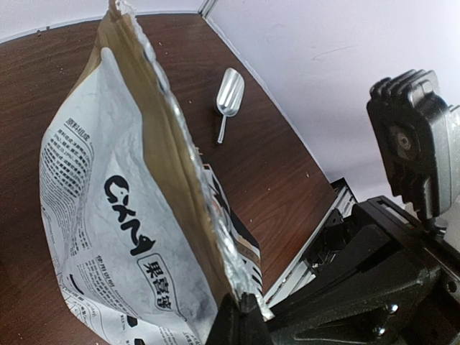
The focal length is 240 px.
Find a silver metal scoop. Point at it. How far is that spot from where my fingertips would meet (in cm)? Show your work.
Where the fingertips would meet: pixel (239, 305), depth: about 9.3 cm
Silver metal scoop: pixel (232, 86), depth: about 47.6 cm
Ahead = object depth - fingertip depth = 47.6 - 9.3 = 38.3 cm
Right of the fingertips: about -1.0 cm
Down from the fingertips: about -24.5 cm
Straight-line distance = sqrt(ahead^2 + right^2 + down^2) = sqrt(38.3^2 + (-1.0)^2 + (-24.5)^2) = 45.5 cm
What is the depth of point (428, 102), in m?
0.06
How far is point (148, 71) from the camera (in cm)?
8.4
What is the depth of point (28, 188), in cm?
25.7
